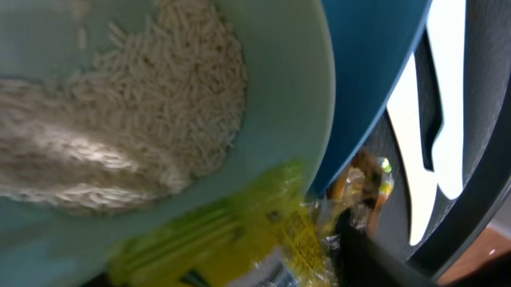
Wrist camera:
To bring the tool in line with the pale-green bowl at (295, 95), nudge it right.
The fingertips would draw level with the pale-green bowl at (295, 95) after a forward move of 1.1 cm.
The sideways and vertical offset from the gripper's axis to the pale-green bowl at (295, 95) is 1.3 cm to the right and 5.0 cm up.
